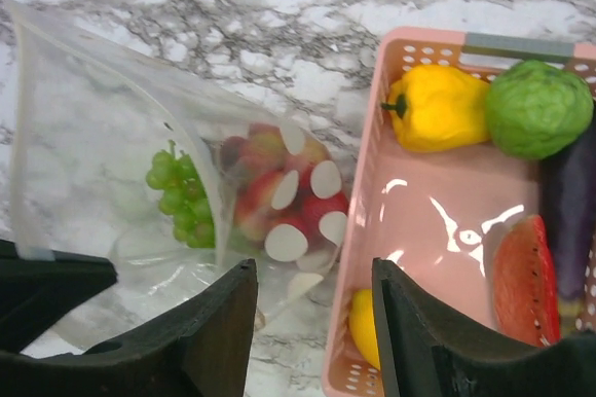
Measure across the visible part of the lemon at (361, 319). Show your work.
Physical size ≈ 5.7 cm
Edge pixels: (358, 290), (366, 360)
Apparent size = √((366 - 358)² + (360 - 290)²) = 70 px
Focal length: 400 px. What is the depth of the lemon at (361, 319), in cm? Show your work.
Depth = focal length × physical size / apparent size = 400 × 5.7 / 70 = 32.6 cm
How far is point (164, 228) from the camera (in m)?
0.418
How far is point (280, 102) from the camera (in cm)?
41.3
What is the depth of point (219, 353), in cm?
9.9
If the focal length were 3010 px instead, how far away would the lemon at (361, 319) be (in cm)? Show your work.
Depth = focal length × physical size / apparent size = 3010 × 5.7 / 70 = 245.1 cm
